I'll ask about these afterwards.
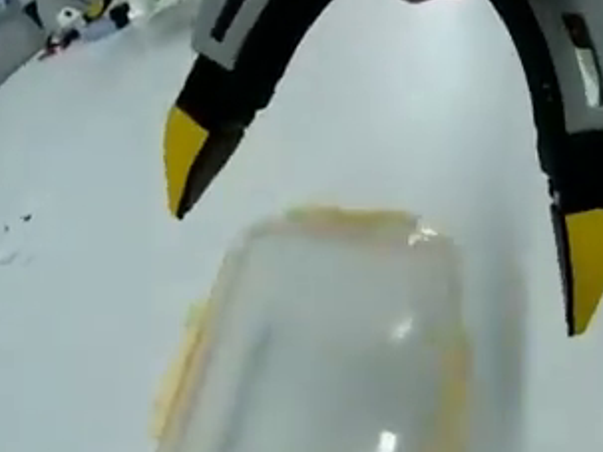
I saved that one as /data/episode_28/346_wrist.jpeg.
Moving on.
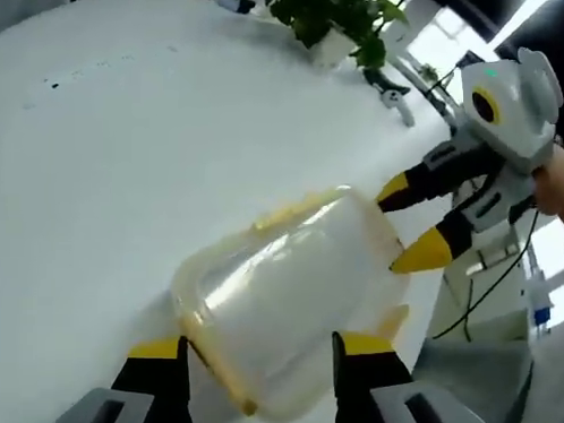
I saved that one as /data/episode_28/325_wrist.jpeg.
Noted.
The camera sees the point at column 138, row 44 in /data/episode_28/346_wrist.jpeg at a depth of 68.3 cm.
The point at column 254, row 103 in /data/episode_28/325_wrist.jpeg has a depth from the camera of 32.1 cm.
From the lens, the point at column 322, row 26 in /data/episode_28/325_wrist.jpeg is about 43.3 cm away.
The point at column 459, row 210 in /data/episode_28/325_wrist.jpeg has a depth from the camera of 13.9 cm.
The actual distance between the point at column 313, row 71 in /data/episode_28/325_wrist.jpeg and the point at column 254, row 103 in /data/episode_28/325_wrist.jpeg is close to 26.6 cm.
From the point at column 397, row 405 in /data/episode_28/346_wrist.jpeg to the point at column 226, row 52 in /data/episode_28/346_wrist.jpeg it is 18.7 cm.
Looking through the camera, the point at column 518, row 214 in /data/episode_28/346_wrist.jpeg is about 28.5 cm away.
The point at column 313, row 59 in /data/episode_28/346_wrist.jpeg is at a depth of 49.3 cm.
